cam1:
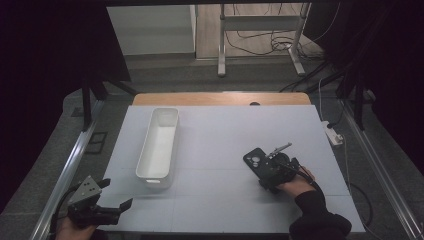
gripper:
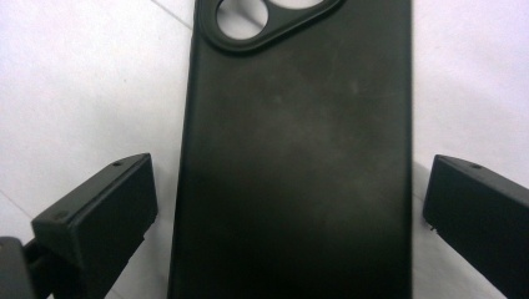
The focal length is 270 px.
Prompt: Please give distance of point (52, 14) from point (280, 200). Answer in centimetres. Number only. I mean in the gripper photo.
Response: 11.5

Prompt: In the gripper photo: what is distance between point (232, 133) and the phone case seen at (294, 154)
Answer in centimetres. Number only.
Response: 2.1

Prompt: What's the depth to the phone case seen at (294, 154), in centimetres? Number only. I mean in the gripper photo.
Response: 8.8

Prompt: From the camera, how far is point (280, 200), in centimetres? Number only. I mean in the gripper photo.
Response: 8.7

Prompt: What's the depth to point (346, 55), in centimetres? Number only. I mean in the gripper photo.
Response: 8.9

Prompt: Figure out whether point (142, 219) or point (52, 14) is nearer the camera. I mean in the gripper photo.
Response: point (142, 219)

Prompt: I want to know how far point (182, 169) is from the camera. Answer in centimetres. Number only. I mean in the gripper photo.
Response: 9.5

